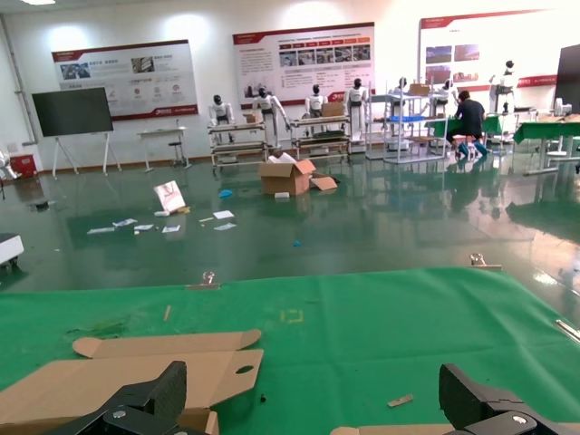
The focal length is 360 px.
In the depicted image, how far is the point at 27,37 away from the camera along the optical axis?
620.1 cm

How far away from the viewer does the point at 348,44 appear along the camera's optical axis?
260.06 inches

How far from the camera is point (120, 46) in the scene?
20.992ft

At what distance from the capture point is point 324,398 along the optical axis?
44.6cm

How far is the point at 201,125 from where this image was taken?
23.061ft

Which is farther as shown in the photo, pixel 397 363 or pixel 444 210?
pixel 444 210

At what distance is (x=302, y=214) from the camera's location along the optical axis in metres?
3.859

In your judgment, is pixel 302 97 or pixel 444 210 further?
pixel 302 97

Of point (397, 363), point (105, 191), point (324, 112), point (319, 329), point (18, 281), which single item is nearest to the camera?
point (397, 363)

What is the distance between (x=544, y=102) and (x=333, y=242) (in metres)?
5.971

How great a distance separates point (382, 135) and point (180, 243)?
4.847m

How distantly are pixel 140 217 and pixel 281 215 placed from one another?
5.310ft

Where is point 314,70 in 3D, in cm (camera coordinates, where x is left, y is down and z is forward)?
(-42.1, -286.1, 677.3)

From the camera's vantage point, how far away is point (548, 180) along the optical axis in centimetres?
454.5

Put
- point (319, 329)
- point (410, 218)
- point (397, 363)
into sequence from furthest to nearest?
point (410, 218) > point (319, 329) > point (397, 363)

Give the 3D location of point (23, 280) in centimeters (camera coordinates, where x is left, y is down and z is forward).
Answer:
(201.1, 45.4, 262.6)

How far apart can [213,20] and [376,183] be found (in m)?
4.349

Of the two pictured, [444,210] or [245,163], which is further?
[245,163]

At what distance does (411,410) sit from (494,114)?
7.001m

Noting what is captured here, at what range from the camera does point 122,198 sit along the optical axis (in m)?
4.875

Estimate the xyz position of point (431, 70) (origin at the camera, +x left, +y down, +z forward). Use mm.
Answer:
(-2560, -2740, 6456)

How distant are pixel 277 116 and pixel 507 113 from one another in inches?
163.35

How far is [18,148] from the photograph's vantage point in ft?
20.423
